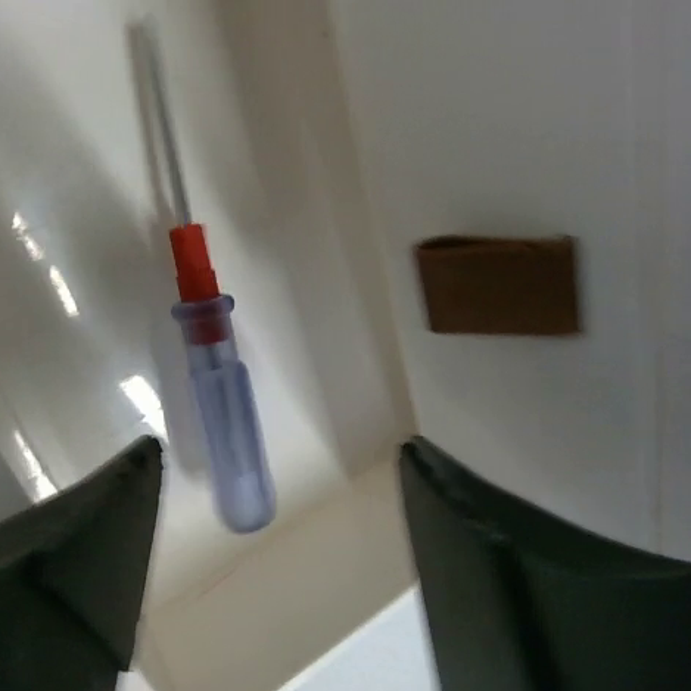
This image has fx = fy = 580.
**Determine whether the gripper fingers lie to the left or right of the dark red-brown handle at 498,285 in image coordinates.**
left

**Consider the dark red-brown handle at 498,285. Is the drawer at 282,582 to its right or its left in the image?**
left

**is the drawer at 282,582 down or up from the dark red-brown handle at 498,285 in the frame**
down

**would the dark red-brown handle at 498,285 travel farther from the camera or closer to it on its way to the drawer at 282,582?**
farther

